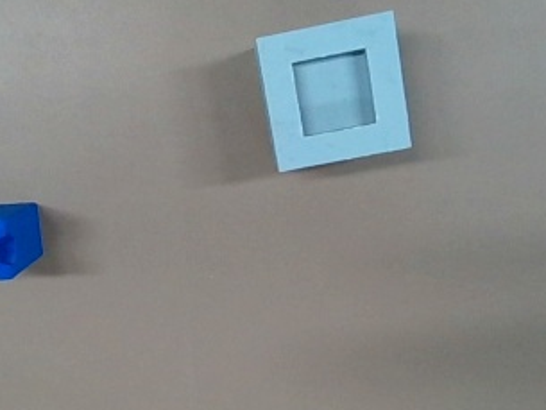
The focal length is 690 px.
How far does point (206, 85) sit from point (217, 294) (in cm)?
17.0

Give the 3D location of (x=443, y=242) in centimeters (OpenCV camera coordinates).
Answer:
(13.6, 3.1, 57.5)

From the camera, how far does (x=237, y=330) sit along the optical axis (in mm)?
575

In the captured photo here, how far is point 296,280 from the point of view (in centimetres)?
57.2

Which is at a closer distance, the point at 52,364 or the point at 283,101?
the point at 283,101

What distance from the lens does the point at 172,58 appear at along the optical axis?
21.33 inches

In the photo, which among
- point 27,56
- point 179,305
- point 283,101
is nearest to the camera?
point 283,101

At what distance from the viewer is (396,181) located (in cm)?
56.6

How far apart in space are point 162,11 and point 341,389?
13.46 inches

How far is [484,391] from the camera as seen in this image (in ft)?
1.952

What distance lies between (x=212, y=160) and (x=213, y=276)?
0.314ft

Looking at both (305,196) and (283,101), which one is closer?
(283,101)

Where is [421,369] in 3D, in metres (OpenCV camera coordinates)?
(0.124, 0.139, 0.589)

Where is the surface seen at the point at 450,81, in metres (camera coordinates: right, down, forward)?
(0.135, -0.094, 0.557)

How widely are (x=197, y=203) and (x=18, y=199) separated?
5.82 inches

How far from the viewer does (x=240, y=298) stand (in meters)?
0.572

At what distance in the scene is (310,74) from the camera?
482 mm

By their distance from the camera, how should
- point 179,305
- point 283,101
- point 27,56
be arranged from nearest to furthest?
1. point 283,101
2. point 27,56
3. point 179,305

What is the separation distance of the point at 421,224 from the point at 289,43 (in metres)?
0.194

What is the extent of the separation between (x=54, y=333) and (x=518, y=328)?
0.388m

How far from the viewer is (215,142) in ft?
1.813

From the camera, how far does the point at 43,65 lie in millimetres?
536
